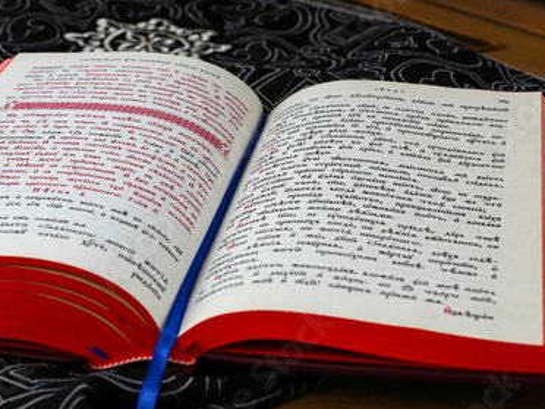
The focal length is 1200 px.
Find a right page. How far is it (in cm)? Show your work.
Position in the image: (390, 213)
Edges: (220, 233), (539, 195)
Size in pixels = sqrt((539 - 220)^2 + (233 - 195)^2) = 321 px
True size: about 11.4 cm
Distance = focal length * true size / size in pixels = 1200 * 11.4 / 321 = 42.6 cm
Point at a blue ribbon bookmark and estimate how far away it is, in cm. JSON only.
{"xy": [178, 317], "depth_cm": 40.9}
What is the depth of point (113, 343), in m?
0.409
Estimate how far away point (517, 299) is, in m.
0.391
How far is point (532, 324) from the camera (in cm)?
38.4
